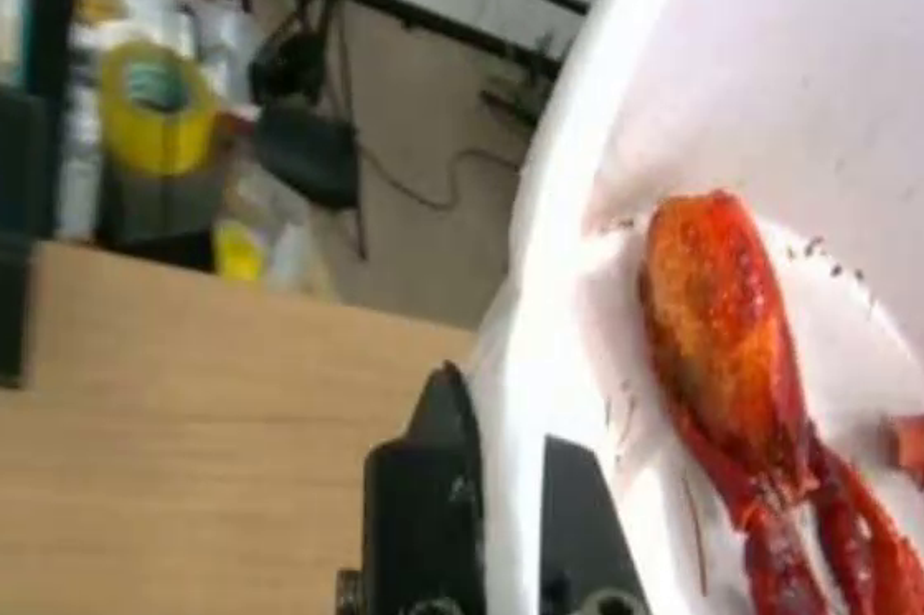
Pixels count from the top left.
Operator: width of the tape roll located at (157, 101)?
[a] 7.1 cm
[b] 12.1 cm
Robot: [b] 12.1 cm
